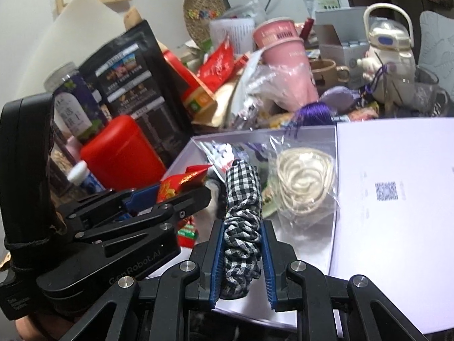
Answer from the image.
Moving the hinged lid at (414, 194) the greatest distance sideways to touch a side border, which border, left or right, would it touch?
left
If I drag the black-and-white gingham scrunchie at (242, 211) straight toward the hinged lid at (414, 194), which way does it move in the image, left or right?
right
